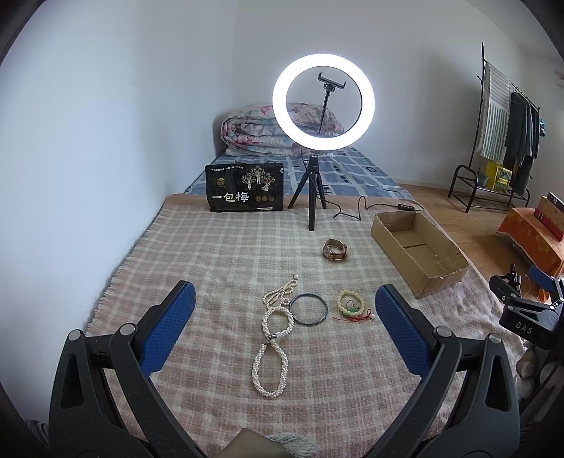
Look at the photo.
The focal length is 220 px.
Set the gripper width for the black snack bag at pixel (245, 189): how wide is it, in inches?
5.8
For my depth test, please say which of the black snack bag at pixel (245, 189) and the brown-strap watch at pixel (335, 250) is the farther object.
black snack bag
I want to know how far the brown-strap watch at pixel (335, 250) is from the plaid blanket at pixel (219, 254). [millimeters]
278
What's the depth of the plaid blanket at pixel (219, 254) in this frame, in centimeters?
48.8
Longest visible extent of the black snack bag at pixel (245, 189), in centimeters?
23.6
